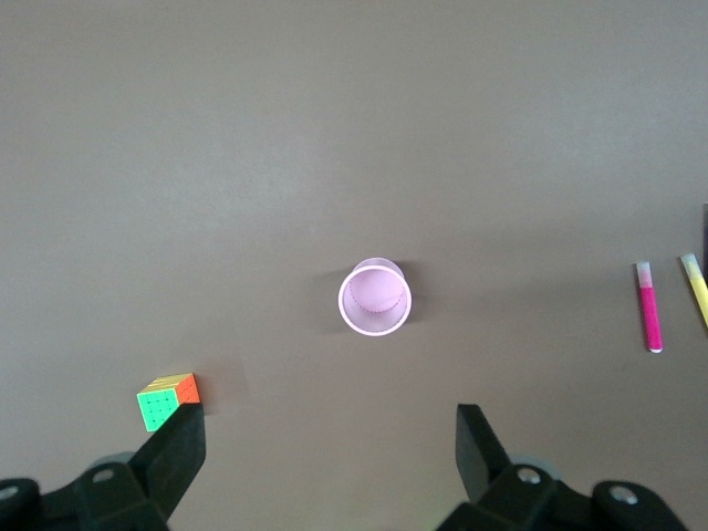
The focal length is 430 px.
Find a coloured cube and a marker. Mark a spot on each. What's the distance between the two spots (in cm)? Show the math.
Coloured cube: at (160, 398), depth ≈ 62.2 cm
Marker: at (653, 325), depth ≈ 59.2 cm
Offset across the image ≈ 70.7 cm
Depth offset = 62.2 - 59.2 = 3.0 cm
Distance = √(offset across the image² + depth offset²) = √(70.7² + 3.0²) = 70.8 cm
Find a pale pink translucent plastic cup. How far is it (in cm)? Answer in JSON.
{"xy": [374, 293], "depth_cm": 61.0}
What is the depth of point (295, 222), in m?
0.622
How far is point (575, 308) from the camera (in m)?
0.605
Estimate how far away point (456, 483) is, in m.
0.658
